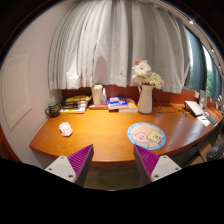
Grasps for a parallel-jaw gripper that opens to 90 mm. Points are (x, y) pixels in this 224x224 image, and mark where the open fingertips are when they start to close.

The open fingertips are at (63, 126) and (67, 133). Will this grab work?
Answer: No

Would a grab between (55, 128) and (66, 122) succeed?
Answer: No

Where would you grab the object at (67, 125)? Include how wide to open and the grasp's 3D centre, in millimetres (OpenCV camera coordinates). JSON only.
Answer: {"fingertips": [[59, 133], [71, 127]], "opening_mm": 83, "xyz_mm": [-263, 104, 437]}

